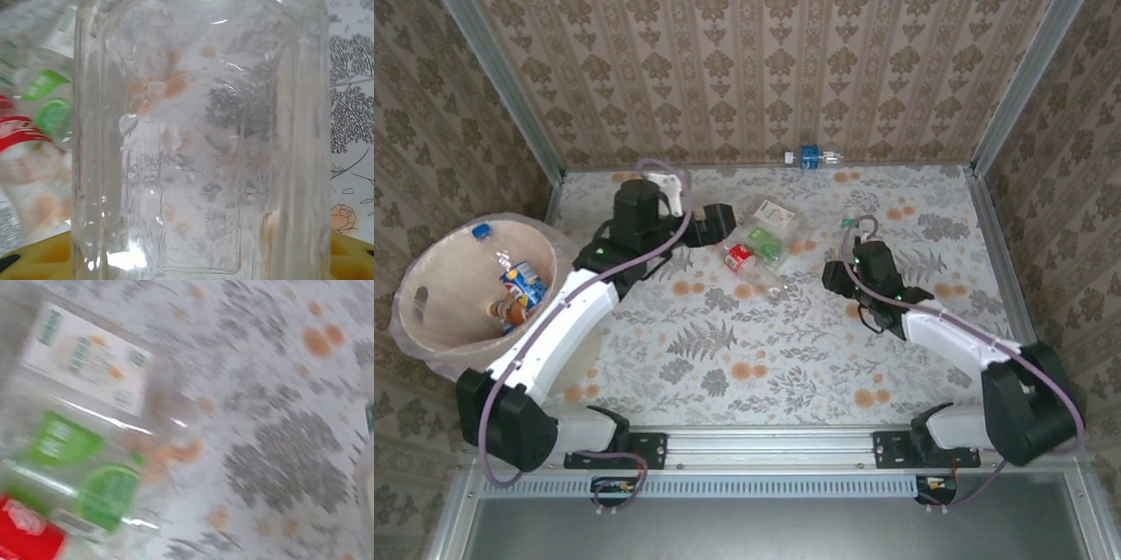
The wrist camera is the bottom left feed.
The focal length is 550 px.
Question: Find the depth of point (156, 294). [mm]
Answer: 522 mm.

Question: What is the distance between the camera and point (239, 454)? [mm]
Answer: 485 mm.

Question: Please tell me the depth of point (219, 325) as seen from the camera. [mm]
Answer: 548 mm.

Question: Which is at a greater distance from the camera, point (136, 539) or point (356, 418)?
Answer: Point (356, 418).

